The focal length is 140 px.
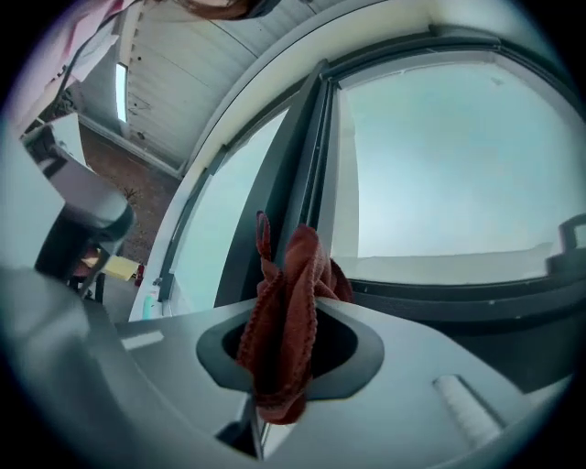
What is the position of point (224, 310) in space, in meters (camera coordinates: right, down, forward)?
(-0.042, 0.051, 0.074)

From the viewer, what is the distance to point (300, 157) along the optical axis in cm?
24.3

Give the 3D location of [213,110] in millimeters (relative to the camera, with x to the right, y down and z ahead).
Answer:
(-1076, -1630, 1398)

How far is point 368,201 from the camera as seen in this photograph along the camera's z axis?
8.61 inches

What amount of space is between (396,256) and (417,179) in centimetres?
13.3

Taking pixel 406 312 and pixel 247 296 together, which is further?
pixel 247 296

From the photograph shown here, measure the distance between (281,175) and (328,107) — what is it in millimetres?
293

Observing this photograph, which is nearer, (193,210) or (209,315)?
(209,315)

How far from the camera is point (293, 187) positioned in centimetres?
22.0

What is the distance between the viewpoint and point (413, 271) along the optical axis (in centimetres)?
14.0

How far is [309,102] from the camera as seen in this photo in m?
0.311

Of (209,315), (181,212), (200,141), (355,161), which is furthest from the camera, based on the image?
(181,212)

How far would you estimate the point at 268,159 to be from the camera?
0.855ft

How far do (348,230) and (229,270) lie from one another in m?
0.204

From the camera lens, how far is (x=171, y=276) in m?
1.319

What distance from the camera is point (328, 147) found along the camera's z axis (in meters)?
0.258

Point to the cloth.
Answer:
[289, 321]

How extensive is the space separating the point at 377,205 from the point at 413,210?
0.057 metres
